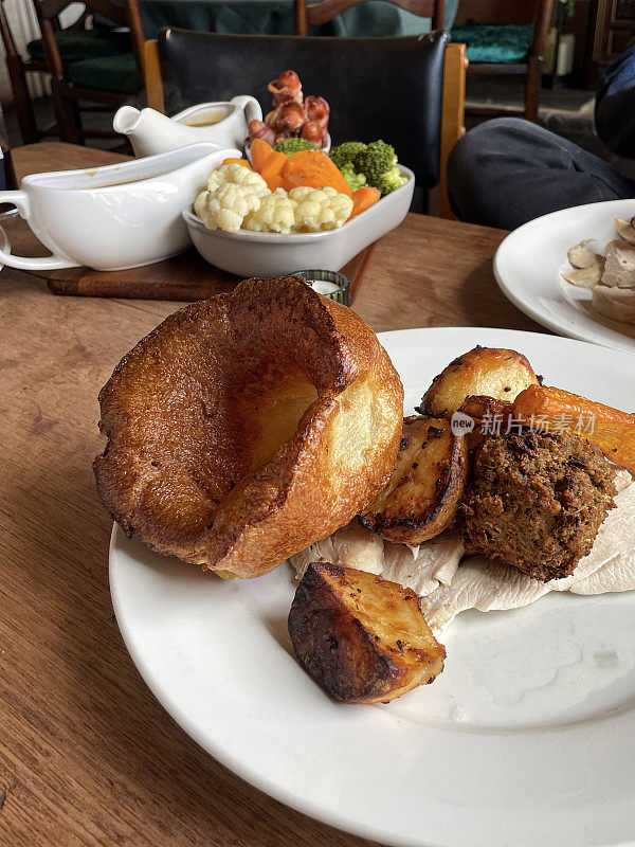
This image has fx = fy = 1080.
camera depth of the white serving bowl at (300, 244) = 921 mm.
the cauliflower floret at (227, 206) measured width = 56 mm.
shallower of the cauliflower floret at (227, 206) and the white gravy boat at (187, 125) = The cauliflower floret.
